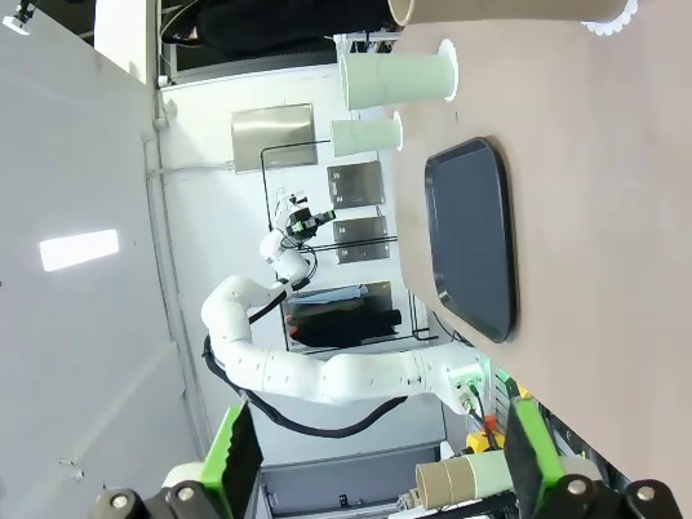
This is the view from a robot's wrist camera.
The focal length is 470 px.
**For the spot at <81, 183> and the spot at <642, 222>, how much farther from the camera is the first?
1. 2.50 meters 2. 10.17 meters 3. 5.04 meters**
1.

**Estimate the camera's range to the spot at <10, 168>.
1. 4.24 meters 2. 2.01 meters**
2.

**Find the depth of the spot at <204, 168>.
1. 2.80 meters 2. 4.34 meters**
2.

